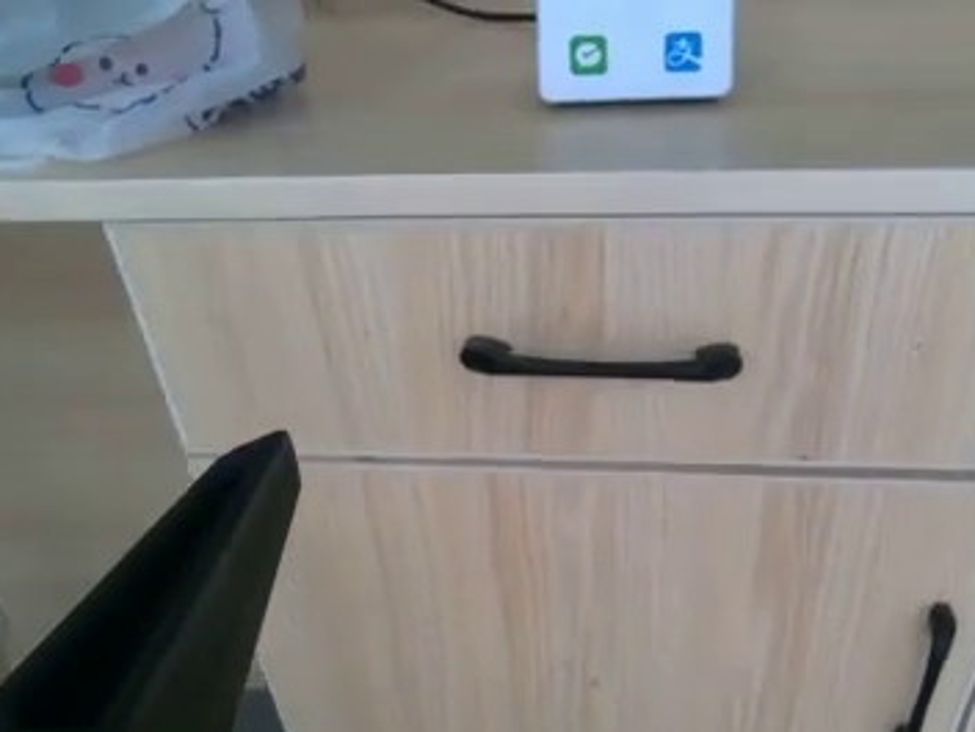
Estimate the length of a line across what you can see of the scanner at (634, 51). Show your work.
True size ~ 8.9 cm
Edges: (537, 51), (736, 51)
Apparent size = 736 - 537 = 199 px
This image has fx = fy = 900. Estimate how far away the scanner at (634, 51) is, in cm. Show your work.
Depth = focal length * true size / apparent size = 900 * 8.9 / 199 = 40.3 cm
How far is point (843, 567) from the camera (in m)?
0.460
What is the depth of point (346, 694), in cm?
56.4
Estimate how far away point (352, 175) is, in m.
0.356
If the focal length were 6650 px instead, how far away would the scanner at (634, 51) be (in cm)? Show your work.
Depth = focal length * true size / apparent size = 6650 * 8.9 / 199 = 297.4 cm
